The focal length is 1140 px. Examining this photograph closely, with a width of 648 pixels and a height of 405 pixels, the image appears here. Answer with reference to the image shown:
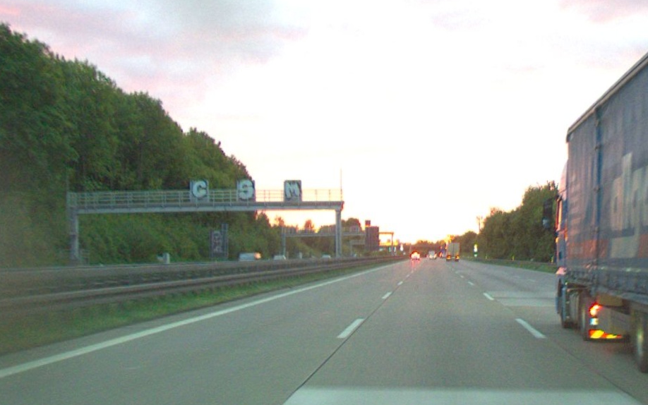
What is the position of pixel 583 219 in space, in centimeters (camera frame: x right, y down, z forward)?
(481, 28, 2083)

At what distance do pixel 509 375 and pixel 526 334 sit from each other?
7.45m

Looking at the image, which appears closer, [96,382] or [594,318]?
[96,382]

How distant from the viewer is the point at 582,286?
22.3 m

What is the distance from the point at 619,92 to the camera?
55.5ft

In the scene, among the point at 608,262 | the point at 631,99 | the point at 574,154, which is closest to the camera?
the point at 631,99

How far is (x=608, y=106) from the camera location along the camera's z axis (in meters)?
17.9

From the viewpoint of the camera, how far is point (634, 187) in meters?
15.6

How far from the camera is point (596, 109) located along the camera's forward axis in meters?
19.1

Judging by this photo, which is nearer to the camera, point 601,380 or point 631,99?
point 601,380

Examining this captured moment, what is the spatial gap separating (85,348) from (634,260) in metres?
8.53

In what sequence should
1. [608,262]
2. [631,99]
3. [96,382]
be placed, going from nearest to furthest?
[96,382] → [631,99] → [608,262]

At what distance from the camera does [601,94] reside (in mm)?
18391

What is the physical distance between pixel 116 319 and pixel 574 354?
10573 mm

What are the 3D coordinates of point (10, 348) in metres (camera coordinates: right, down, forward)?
(-4.62, 2.08, 17.50)

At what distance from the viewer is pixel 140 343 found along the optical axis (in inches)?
751

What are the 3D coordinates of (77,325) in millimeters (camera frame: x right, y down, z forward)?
(-4586, 2216, 21994)

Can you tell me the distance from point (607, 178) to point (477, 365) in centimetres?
448

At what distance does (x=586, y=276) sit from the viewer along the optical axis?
20.0 metres

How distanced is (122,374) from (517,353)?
6.12 meters

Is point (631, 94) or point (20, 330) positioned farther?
point (20, 330)

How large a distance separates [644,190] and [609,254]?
2880 mm

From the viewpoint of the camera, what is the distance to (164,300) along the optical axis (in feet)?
97.5
